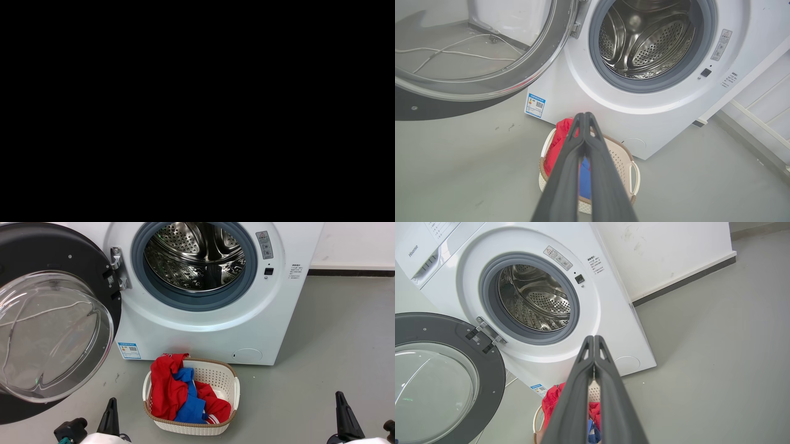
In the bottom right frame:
> Can you tell how far the surface at column 453, row 418 is from the camera, in inches?
18.8 inches
> What is the distance between the camera and the door @ column 441, row 382, in inches?
18.0 inches
> The door @ column 441, row 382 and the surface at column 750, row 231: distance, in inches?
78.3 inches
> Is the distance from the camera to the surface at column 456, row 230 greater than the distance to the surface at column 553, row 296? Write 1 for yes and 0 for no.
0
> Tell me how far into the scene the surface at column 529, row 366 sits, measured from the camera. I need it in inches.
26.6 inches
